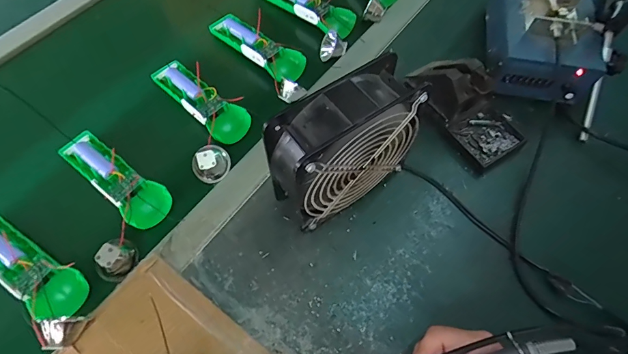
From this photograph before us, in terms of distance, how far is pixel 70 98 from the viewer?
2.379ft

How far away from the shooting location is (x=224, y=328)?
366 mm

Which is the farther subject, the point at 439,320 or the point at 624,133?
the point at 624,133

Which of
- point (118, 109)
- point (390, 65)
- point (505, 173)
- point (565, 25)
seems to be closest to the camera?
point (390, 65)

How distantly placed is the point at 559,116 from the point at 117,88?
2.427ft

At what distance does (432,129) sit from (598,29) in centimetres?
18.1

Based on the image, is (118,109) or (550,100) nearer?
(550,100)

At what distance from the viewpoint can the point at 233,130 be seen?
1.551 ft

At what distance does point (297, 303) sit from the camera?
15.15 inches

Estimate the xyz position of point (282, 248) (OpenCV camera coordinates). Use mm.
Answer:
(-34, 75, 411)

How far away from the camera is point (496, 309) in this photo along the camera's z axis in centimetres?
37.4

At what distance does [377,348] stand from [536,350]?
0.136 metres

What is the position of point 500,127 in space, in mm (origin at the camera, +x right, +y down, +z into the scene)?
(217, -57, 452)

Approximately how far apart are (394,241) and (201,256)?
204 mm

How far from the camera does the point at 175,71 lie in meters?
0.496

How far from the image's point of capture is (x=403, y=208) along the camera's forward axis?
0.432m

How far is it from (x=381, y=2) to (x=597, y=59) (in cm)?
26.5

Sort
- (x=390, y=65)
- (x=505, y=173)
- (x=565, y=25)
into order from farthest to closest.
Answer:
(x=505, y=173)
(x=565, y=25)
(x=390, y=65)

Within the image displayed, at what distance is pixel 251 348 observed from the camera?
35.9cm

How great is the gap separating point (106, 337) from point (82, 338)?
0.068 ft

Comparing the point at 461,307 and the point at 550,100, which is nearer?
the point at 461,307

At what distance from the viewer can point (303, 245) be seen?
1.356 feet

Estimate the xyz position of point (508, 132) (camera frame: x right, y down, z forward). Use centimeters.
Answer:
(22.5, -5.2, 45.0)
